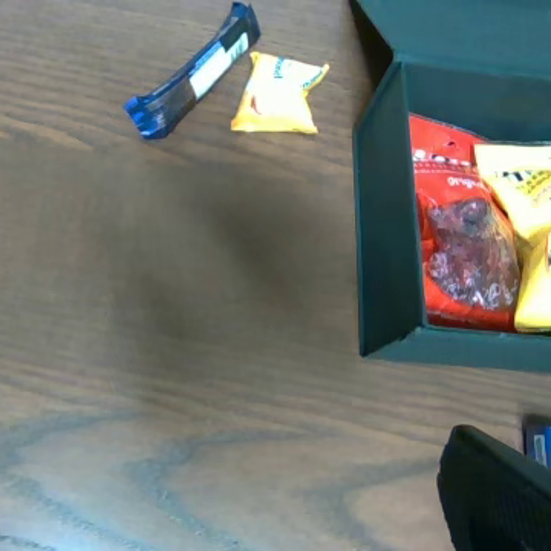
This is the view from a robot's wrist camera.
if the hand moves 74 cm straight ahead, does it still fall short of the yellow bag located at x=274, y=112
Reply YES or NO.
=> NO
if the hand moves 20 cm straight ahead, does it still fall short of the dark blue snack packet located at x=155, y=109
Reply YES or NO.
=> YES
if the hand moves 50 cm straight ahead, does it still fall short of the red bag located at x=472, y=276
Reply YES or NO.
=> NO
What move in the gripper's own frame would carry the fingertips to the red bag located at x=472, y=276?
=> right by 16.6 cm, down by 6.5 cm and forward by 21.0 cm
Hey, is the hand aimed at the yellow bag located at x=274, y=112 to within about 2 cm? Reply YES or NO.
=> NO
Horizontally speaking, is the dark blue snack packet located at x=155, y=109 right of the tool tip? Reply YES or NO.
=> NO
